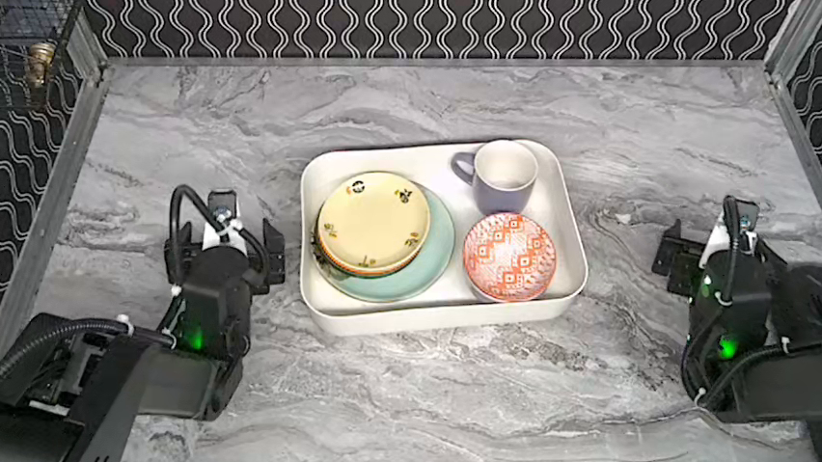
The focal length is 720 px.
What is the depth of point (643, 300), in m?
0.958
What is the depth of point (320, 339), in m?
0.919
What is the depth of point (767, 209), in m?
1.043
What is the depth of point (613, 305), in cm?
95.4
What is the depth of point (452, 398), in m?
0.876
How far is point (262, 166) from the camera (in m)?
1.097
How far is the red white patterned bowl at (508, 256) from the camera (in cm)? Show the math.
Endpoints: (475, 224), (540, 289)
Actual span ≈ 11.7 cm
Span in the image = √((540 - 475)² + (289 - 224)²) = 92 px
Depth = focal length · actual span / span in the image = 720 · 11.7 / 92 = 91.6 cm
